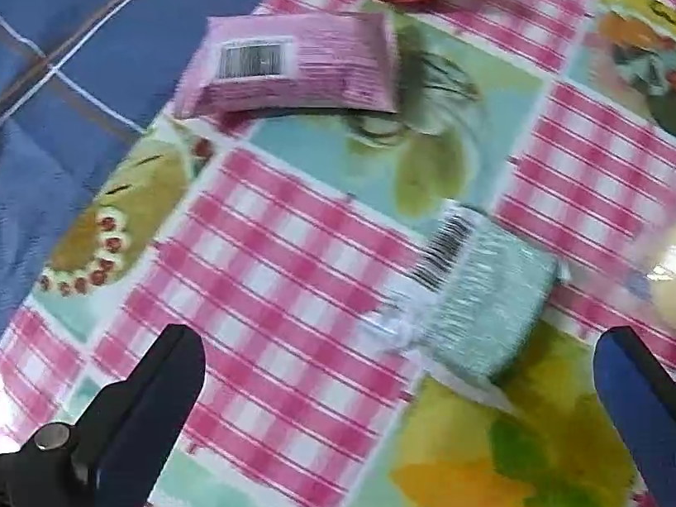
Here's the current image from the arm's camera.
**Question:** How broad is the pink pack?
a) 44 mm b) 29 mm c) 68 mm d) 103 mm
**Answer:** a) 44 mm

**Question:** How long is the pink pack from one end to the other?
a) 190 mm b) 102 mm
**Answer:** b) 102 mm

